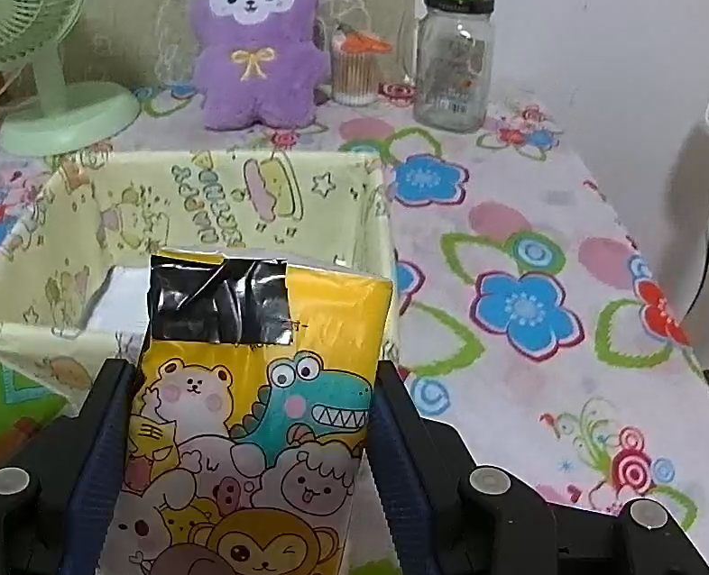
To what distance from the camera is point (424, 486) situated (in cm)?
8.4

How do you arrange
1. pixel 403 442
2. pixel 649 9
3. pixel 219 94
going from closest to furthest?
pixel 403 442 → pixel 219 94 → pixel 649 9

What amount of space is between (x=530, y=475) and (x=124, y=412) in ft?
0.773

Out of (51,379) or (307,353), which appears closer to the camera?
(307,353)

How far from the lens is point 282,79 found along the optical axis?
1.721 feet

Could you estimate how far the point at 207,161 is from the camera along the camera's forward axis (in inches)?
12.37

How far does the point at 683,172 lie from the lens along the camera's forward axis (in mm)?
768

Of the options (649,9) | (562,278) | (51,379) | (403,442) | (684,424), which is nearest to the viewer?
(403,442)

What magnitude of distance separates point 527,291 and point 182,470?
0.322m

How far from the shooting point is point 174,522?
102 millimetres

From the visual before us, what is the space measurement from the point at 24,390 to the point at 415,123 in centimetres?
51.9

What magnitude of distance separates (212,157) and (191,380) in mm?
234

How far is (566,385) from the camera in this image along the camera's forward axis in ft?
1.054

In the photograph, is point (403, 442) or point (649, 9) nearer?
point (403, 442)

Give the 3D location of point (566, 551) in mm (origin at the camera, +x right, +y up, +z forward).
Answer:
(34, -40, 74)

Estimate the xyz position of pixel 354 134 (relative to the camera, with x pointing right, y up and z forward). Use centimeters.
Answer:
(0.3, 15.4, 54.9)

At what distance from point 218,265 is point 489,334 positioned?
268mm

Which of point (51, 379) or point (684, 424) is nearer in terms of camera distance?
point (51, 379)

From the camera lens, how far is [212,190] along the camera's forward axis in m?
0.324

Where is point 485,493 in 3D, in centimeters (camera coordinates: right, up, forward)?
(2.1, -3.2, 8.1)

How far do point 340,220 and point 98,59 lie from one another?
0.494 meters

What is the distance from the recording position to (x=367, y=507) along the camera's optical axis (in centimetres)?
26.0

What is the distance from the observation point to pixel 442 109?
0.541m
